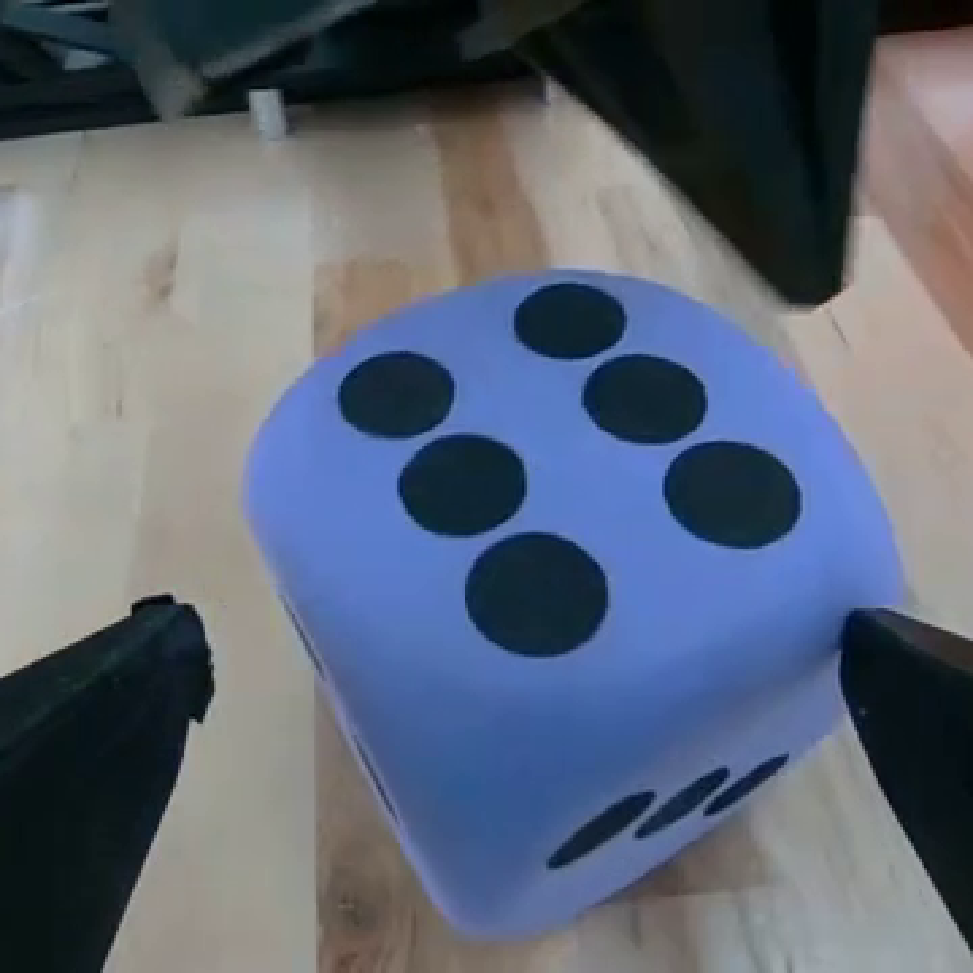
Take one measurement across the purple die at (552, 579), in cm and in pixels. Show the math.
Actual span: about 7.3 cm
Edge pixels: (331, 693), (839, 433)
Span in pixels = sqrt((839 - 331)^2 + (693 - 433)^2) = 571 px
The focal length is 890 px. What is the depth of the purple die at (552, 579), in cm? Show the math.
Depth = focal length * actual span / span in pixels = 890 * 7.3 / 571 = 11.4 cm
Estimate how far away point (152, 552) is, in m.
0.212
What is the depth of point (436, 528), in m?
0.109
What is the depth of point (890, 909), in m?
0.154
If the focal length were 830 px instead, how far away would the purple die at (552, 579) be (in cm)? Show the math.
Depth = focal length * actual span / span in pixels = 830 * 7.3 / 571 = 10.6 cm
